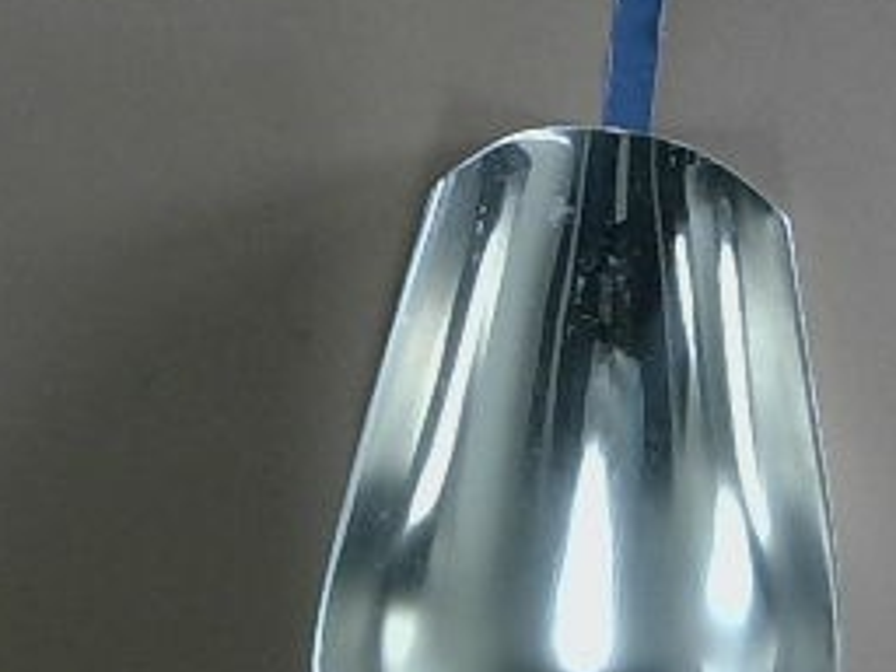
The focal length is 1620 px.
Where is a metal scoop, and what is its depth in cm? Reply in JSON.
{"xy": [575, 642], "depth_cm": 30.7}
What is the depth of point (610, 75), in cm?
33.1
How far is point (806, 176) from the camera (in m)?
0.333
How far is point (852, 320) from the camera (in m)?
0.334
